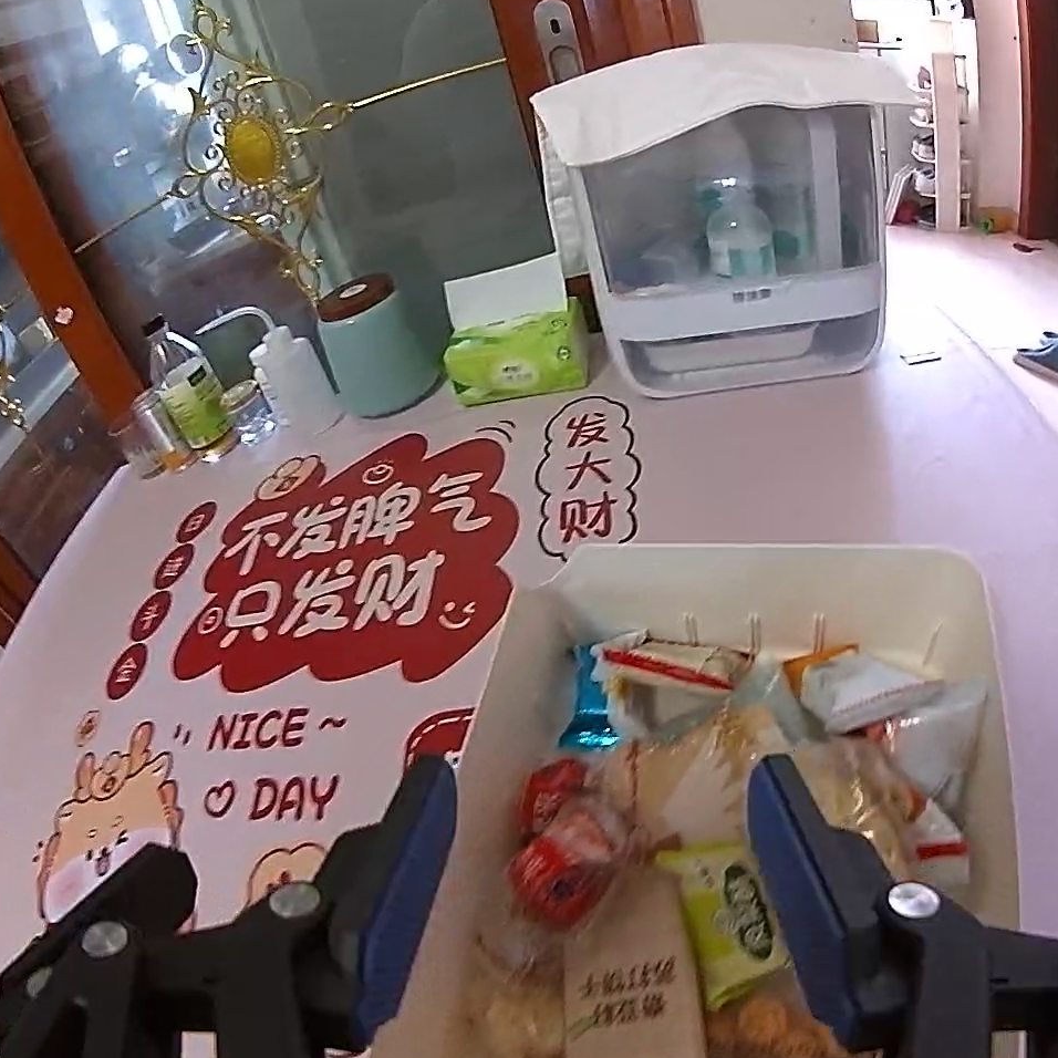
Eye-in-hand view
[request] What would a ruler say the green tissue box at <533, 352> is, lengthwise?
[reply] Physically, the green tissue box at <533, 352> is about 5.3 inches in length.
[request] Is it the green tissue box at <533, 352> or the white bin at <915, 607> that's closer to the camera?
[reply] Comparing the green tissue box at <533, 352> with the white bin at <915, 607>, the nearer to the camera is the white bin.
